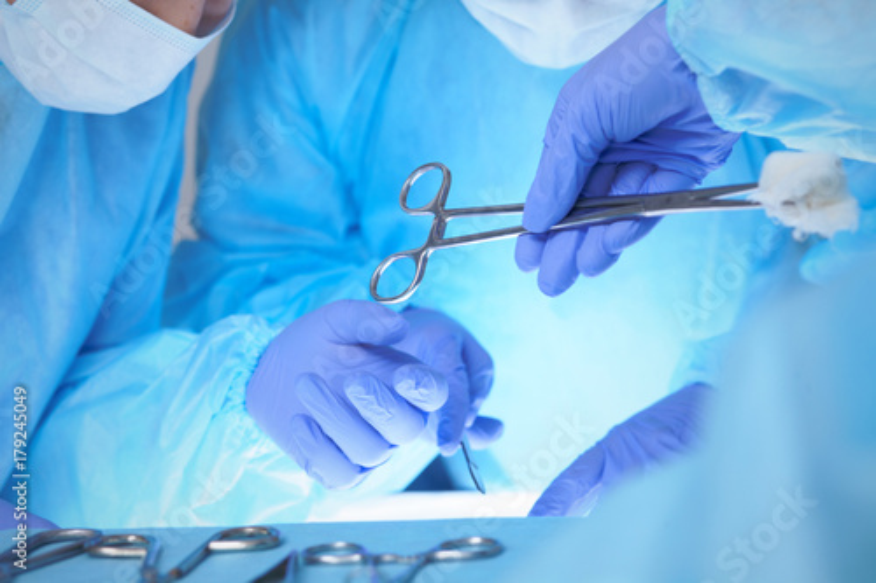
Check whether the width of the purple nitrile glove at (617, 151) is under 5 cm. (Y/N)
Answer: N
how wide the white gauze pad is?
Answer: 5.2 cm
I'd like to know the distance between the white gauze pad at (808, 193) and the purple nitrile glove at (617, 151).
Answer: 19.8 cm
